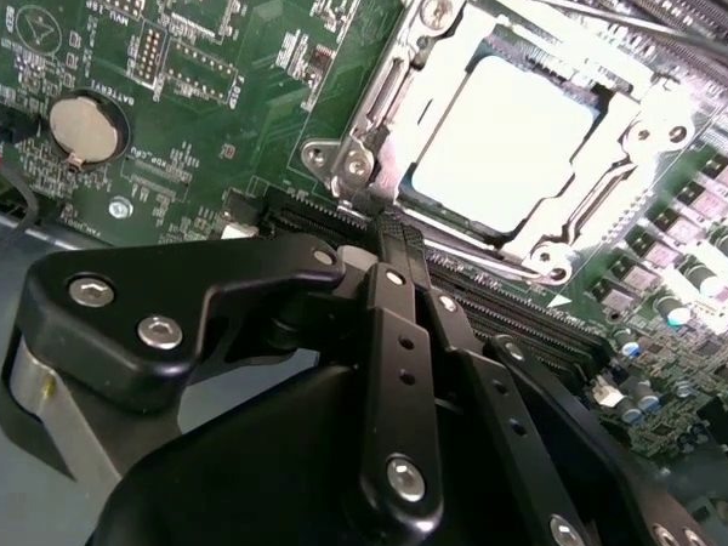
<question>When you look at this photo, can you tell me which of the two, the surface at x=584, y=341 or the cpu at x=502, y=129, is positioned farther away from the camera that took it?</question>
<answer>the surface at x=584, y=341</answer>
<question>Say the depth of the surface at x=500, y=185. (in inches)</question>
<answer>5.8 inches</answer>
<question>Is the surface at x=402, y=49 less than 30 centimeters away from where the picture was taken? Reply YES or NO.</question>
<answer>YES</answer>
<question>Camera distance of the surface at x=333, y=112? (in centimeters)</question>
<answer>14.4 centimeters</answer>
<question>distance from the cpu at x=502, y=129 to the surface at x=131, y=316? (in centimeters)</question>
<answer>11.0 centimeters</answer>
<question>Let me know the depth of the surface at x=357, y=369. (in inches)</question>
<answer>3.5 inches</answer>
